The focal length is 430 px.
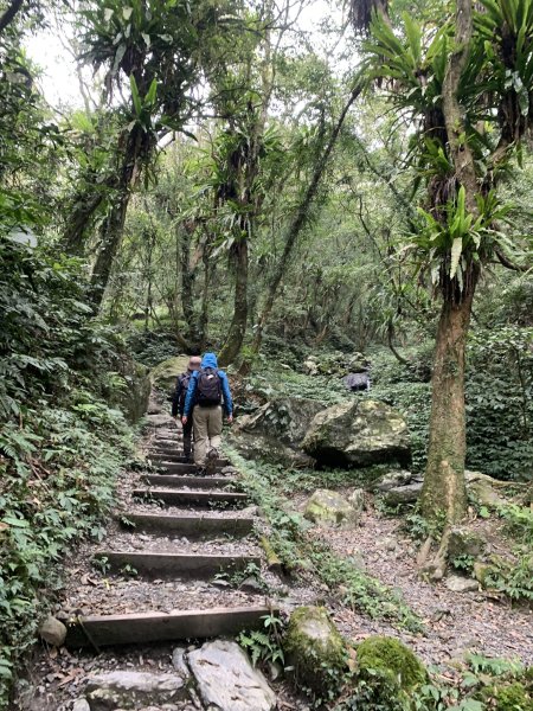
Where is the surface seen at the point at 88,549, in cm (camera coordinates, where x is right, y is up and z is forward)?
(-133, -144, 323)

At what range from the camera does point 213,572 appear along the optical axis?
3330 millimetres

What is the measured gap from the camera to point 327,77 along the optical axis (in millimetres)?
9789

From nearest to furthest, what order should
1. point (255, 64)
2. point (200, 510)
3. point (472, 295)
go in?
point (200, 510) < point (472, 295) < point (255, 64)

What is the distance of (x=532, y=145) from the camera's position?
549cm

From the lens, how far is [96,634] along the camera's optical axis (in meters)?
2.49

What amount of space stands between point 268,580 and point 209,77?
8.94 meters

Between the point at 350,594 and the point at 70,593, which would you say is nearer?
the point at 70,593

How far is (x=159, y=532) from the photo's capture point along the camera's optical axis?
387cm

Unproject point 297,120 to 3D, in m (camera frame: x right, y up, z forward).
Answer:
(0.78, 5.83, 10.76)

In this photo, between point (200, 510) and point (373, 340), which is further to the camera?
point (373, 340)

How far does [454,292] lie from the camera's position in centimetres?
532

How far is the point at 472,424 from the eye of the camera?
24.5 feet

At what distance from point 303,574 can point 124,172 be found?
22.2 feet

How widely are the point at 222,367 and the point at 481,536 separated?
260 inches

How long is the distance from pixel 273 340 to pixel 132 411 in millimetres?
10599

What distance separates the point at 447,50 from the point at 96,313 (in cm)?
622

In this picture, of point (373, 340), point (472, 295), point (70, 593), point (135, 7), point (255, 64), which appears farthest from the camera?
point (373, 340)

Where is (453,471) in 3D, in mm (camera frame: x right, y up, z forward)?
(2201, -1363, 5117)

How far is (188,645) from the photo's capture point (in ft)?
8.73

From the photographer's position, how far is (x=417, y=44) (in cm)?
588

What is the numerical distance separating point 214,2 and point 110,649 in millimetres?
8944

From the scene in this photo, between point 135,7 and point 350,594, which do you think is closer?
point 350,594
